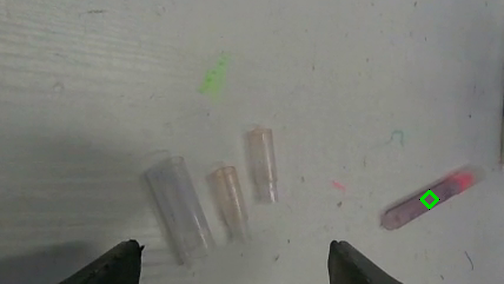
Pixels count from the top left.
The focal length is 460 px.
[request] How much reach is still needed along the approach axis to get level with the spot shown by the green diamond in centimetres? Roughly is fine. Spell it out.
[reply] Ten centimetres
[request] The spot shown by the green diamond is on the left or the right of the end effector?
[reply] Right
